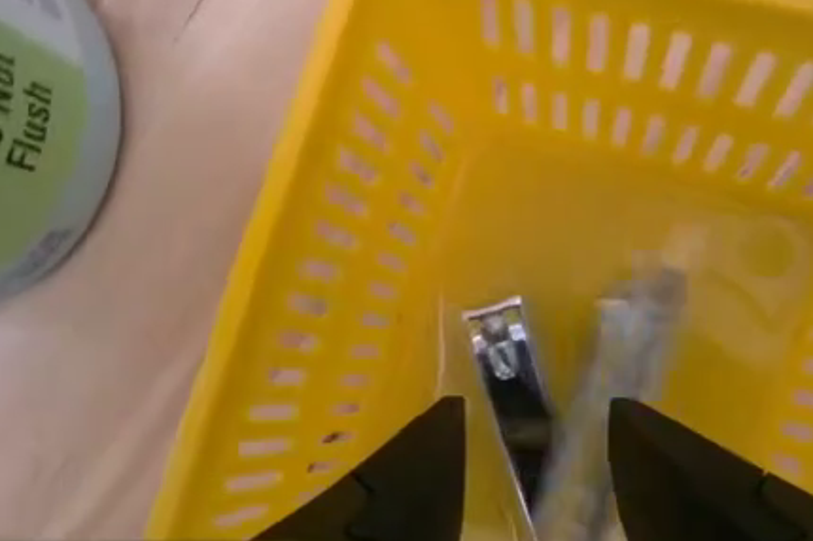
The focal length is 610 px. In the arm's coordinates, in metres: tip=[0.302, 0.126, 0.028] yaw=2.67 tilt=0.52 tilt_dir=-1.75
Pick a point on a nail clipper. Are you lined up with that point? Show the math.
Nail clipper: pixel (509, 364)
Going straight down, the gripper lands at: (550, 426)
Error right in the picture ≈ -0.008 m
Error up in the picture ≈ 0.014 m
Picture right, in the arm's axes = (cos(yaw), sin(yaw)) = (cos(2.67), sin(2.67)) = (-0.891, 0.454)
Picture up, in the arm's axes = (-sin(yaw), cos(yaw)) = (-0.454, -0.891)
Move = error right · picture right + error up · picture up = -0.008 · (-0.891, 0.454) + 0.014 · (-0.454, -0.891) = (0.001, -0.016) m
Target = tip + move = (0.302, 0.126) + (0.001, -0.016) = (0.303, 0.110) m
Length of the move = √(0.001² + (-0.016)²) = 0.016 m
Lined up (within 0.02 m)? 0.016 < 0.02, so yes
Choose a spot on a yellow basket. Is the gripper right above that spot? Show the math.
Yellow basket: pixel (728, 261)
Going straight down, the gripper lands at: (550, 426)
Error right in the picture ≈ 0.041 m
Error up in the picture ≈ 0.037 m
Picture right, in the arm's axes = (cos(yaw), sin(yaw)) = (cos(2.67), sin(2.67)) = (-0.891, 0.454)
Picture up, in the arm's axes = (-sin(yaw), cos(yaw)) = (-0.454, -0.891)
Move = error right · picture right + error up · picture up = 0.041 · (-0.891, 0.454) + 0.037 · (-0.454, -0.891) = (-0.053, -0.014) m
Target = tip + move = (0.302, 0.126) + (-0.053, -0.014) = (0.249, 0.112) m
Length of the move = √((-0.053)² + (-0.014)²) = 0.055 m
Lined up (within 0.02 m)? 0.055 ≥ 0.02, so no
